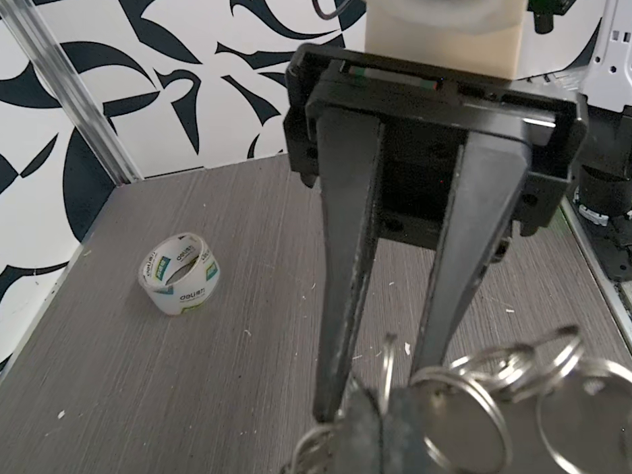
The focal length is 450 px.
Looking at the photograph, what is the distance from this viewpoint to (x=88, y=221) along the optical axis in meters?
0.840

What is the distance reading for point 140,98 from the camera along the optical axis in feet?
2.674

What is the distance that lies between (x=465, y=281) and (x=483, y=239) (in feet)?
0.041

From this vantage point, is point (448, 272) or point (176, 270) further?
point (176, 270)

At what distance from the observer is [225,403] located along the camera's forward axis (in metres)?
0.516

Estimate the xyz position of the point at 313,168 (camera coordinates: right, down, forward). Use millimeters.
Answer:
(0, -27, 181)

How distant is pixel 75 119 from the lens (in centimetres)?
82.7

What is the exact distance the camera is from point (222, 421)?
0.504 meters

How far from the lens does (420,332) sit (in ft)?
0.393

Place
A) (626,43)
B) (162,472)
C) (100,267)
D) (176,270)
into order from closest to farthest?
(626,43)
(162,472)
(176,270)
(100,267)

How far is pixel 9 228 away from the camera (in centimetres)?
70.3

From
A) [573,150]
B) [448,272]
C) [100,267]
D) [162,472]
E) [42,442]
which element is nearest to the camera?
[448,272]

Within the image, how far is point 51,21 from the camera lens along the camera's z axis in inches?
28.91

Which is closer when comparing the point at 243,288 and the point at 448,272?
the point at 448,272

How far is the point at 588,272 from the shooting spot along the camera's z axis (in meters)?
0.472

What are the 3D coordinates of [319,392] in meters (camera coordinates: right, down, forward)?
(0.002, 0.036, 0.124)

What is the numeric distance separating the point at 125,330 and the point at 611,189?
60.3 centimetres

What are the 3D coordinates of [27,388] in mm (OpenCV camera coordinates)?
(-332, 158, 620)

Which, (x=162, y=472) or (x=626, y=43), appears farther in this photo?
(x=162, y=472)

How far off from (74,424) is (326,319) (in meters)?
0.532

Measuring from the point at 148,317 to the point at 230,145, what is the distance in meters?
0.350

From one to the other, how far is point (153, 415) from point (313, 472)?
1.554 ft

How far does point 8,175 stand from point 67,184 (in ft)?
0.334
